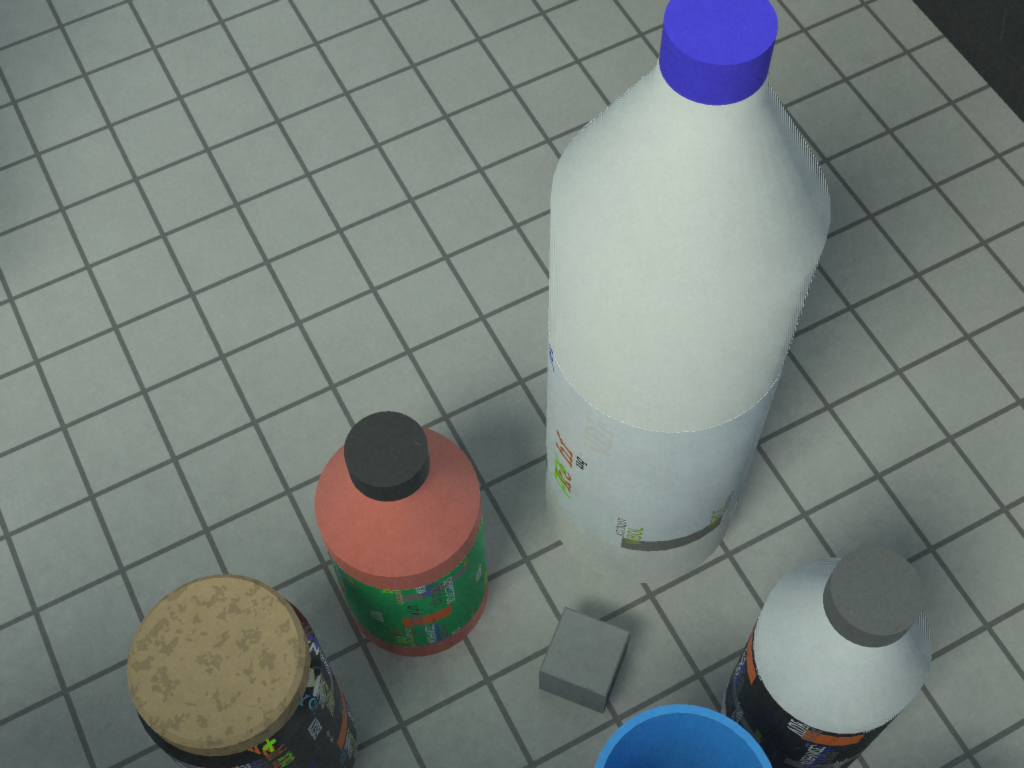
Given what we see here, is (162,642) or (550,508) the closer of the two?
(162,642)

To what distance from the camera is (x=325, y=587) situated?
0.605 meters

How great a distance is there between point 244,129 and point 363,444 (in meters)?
0.316

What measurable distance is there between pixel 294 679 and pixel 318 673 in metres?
0.021

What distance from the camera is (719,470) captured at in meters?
0.508

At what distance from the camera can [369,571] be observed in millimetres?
499

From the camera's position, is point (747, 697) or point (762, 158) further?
point (747, 697)

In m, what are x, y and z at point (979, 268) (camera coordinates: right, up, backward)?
(0.239, 0.059, -0.681)

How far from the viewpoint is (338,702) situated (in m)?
0.512

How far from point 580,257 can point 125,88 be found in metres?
0.433

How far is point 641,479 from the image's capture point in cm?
50.5

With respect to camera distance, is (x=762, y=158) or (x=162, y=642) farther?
(x=162, y=642)

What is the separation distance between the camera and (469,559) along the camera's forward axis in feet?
1.722

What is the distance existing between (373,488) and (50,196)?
0.341 metres

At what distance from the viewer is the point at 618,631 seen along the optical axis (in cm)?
56.2

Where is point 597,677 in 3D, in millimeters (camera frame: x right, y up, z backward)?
(36, -122, -553)

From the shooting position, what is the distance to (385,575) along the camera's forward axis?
1.637 feet
